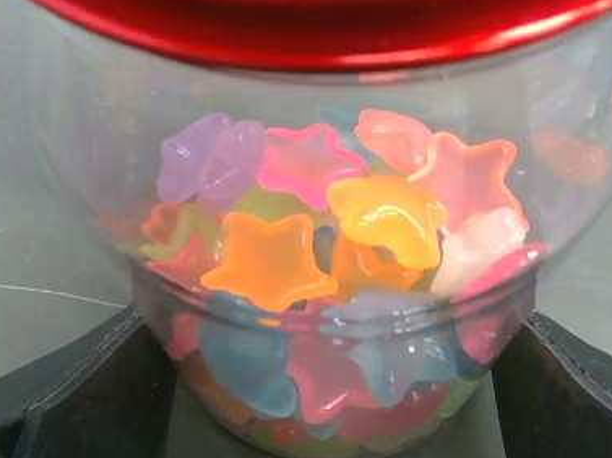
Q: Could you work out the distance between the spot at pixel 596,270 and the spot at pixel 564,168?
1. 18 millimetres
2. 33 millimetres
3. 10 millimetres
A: 2
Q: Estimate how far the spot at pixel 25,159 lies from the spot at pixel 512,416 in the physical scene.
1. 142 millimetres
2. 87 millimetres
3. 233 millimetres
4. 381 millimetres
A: 1
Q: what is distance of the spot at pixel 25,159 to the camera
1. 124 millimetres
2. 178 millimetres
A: 2
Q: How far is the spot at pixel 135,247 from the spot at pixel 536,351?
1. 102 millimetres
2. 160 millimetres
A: 1
